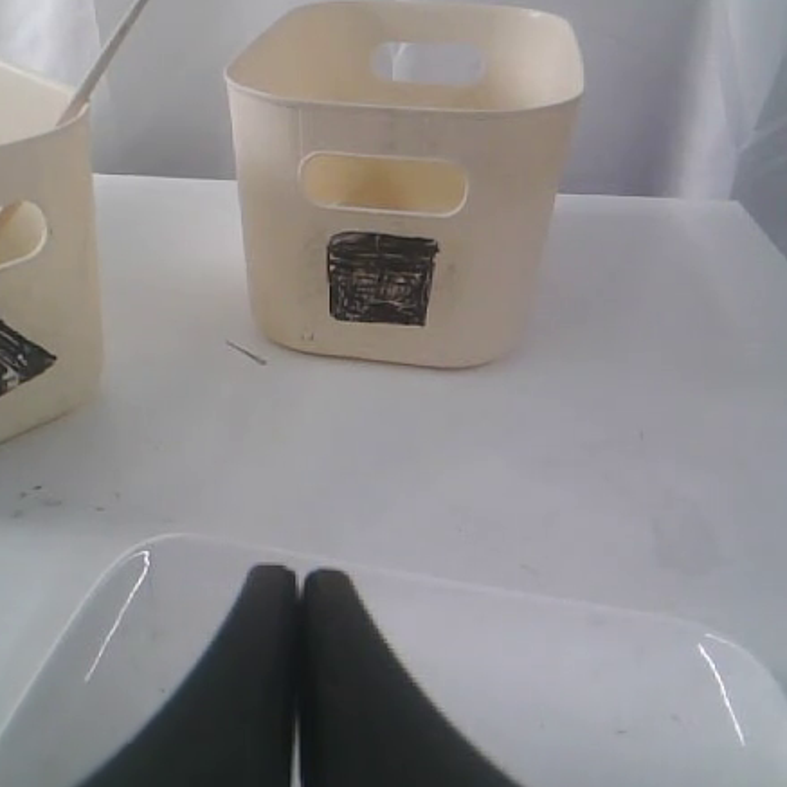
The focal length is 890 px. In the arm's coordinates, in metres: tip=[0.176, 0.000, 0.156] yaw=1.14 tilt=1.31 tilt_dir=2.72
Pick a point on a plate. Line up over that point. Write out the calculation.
Plate: at (589, 699)
Spot straight below the gripper: below the picture
Gap right in the picture ≈ 0.100 m
Gap up in the picture ≈ 0.116 m
Picture right, in the arm's axes = (cos(yaw), sin(yaw)) = (cos(1.14), sin(1.14)) = (0.418, 0.909)
Picture up, in the arm's axes = (-sin(yaw), cos(yaw)) = (-0.909, 0.418)
Move = gap right × picture right + gap up × picture up = 0.100 × (0.418, 0.909) + 0.116 × (-0.909, 0.418) = (-0.064, 0.139) m
New position = tip + move = (0.176, 0.000) + (-0.064, 0.139) = (0.112, 0.139) m
Distance to move = √((-0.064)² + 0.139²) = 0.153 m
Lined up before moving (within 0.02 m)? 0.153 ≥ 0.02, so no
